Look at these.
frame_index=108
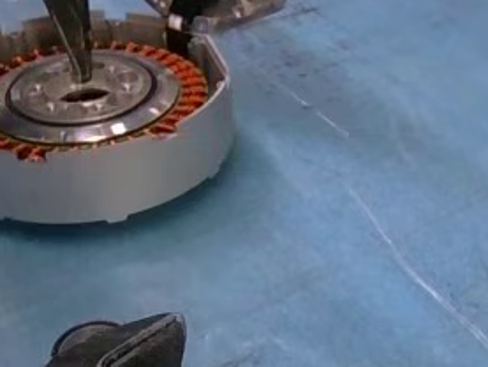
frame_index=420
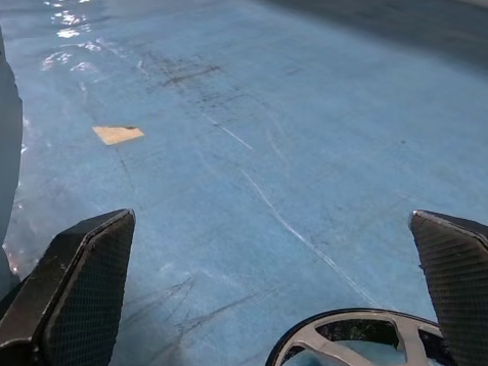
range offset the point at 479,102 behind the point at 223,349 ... 15 centimetres.
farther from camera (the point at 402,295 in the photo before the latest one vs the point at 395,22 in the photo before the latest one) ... The point at 395,22 in the photo before the latest one.
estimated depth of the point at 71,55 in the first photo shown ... 24 centimetres.
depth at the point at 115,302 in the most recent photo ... 9 centimetres.
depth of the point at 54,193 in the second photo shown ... 21 centimetres.
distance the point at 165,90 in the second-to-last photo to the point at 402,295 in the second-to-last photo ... 10 centimetres.
